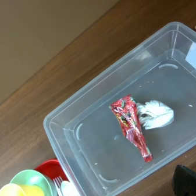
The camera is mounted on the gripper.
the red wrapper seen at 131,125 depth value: 14.7 inches
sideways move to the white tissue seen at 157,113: right: 5.7 inches
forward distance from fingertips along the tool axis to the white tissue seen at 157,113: 10.1 inches
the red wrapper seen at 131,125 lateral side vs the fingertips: right
